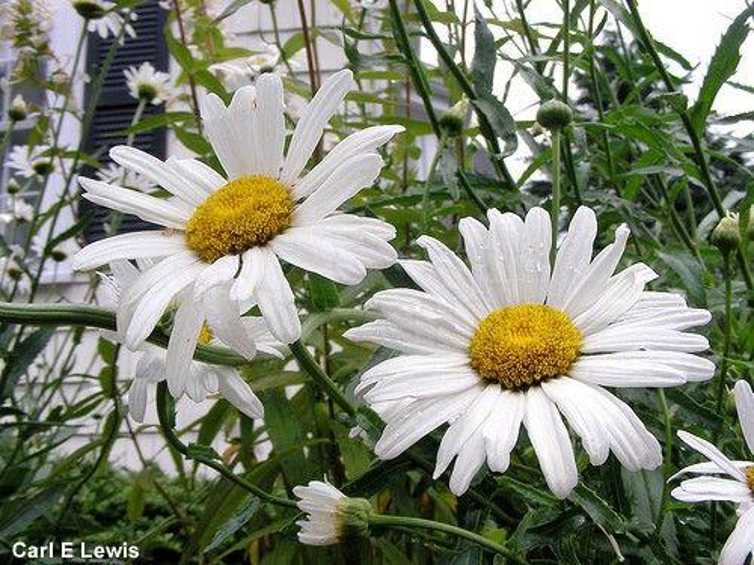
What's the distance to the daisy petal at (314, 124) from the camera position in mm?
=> Roughly 337 millimetres from the viewpoint.
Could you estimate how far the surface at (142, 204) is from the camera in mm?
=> The surface at (142, 204) sits about 347 millimetres away.
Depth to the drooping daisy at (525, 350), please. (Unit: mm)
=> Its depth is about 326 millimetres.
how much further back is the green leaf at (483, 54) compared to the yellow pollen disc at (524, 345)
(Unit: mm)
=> 114 millimetres.
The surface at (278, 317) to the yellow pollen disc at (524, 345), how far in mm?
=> ~58 millimetres
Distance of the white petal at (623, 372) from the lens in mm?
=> 312 millimetres from the camera.
